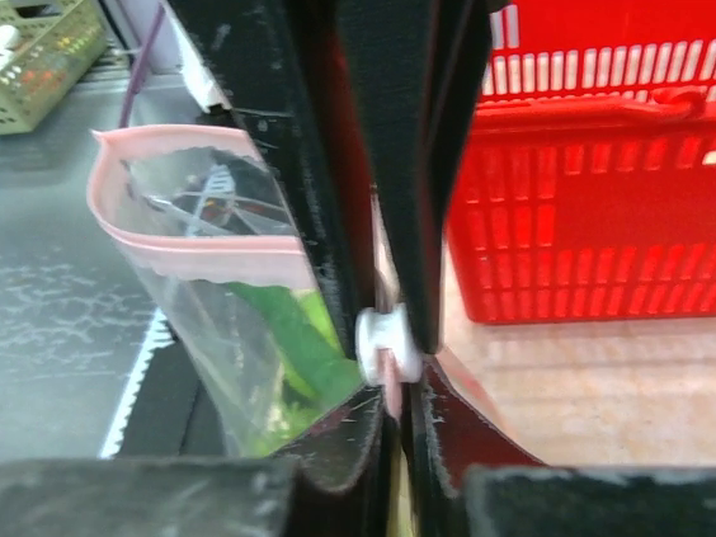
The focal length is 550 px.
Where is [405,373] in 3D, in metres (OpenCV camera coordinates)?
(0.010, 0.021, 0.107)

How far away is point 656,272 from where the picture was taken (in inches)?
15.00

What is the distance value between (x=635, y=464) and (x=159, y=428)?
1.231 ft

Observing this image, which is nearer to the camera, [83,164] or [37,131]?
[83,164]

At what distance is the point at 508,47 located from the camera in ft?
1.786

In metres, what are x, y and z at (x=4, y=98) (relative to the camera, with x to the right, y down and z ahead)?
(-0.460, -0.223, 0.777)

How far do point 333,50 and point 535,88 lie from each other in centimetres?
53.7

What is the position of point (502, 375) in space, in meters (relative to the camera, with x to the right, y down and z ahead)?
(0.120, 0.088, 0.442)

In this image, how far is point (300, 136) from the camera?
0.089 metres

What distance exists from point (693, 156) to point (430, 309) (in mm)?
262

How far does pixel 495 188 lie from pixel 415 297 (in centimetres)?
24.1

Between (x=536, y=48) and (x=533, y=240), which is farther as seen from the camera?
(x=536, y=48)

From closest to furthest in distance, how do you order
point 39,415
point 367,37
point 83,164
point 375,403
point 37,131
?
point 367,37, point 375,403, point 39,415, point 83,164, point 37,131

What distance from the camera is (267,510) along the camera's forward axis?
1.26 inches

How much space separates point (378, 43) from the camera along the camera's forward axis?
0.080 metres

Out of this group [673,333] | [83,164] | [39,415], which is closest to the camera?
[673,333]

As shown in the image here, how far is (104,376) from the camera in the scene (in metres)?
0.516

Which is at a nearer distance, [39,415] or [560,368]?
[560,368]

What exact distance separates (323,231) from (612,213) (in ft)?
0.956

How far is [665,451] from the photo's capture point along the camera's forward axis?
1.225 feet

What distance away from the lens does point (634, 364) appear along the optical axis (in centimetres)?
42.2

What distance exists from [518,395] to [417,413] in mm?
361

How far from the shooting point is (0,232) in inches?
26.87
